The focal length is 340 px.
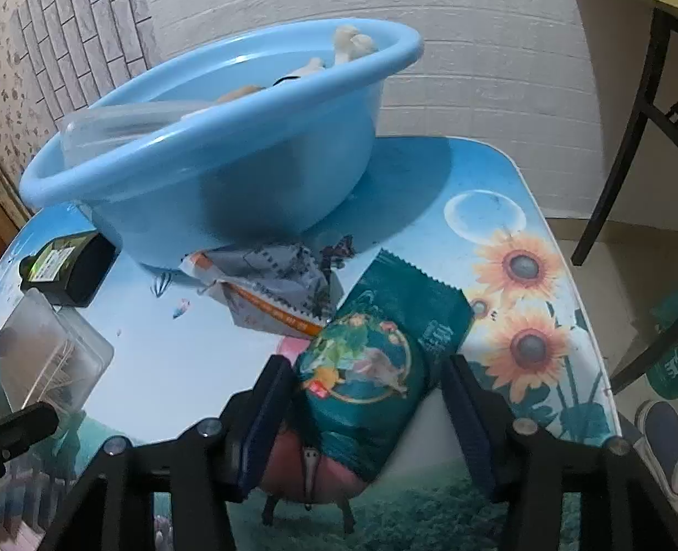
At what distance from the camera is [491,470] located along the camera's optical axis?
0.063 m

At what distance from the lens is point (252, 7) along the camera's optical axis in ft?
1.691

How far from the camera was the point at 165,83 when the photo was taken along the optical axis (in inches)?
9.45

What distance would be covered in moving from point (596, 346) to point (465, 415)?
3.27 inches

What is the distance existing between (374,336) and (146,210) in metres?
0.106

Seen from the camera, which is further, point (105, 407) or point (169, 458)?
point (105, 407)

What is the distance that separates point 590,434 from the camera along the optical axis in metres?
0.093

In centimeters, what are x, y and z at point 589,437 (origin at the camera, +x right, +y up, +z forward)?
(9.5, -6.3, 9.2)

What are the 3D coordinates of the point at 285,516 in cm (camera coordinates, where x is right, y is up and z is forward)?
(-2.1, -8.5, 9.6)

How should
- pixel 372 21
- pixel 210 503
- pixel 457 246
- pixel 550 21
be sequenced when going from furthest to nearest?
pixel 550 21, pixel 372 21, pixel 457 246, pixel 210 503

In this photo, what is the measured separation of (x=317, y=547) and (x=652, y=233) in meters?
1.187

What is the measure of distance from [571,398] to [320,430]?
10.0cm

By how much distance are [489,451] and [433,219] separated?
14.0 centimetres

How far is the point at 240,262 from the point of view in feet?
0.442

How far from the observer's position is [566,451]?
6.1 centimetres

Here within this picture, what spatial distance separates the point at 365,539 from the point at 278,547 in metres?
0.031

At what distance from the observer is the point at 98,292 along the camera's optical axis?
0.621 ft

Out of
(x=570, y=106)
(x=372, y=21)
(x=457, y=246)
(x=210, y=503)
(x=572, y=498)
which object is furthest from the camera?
(x=570, y=106)

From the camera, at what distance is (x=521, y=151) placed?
67.3cm

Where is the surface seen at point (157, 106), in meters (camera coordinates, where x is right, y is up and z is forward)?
(-0.119, 0.106, 0.174)

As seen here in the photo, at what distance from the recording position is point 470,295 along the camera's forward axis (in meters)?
0.147

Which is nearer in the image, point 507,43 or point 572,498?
point 572,498
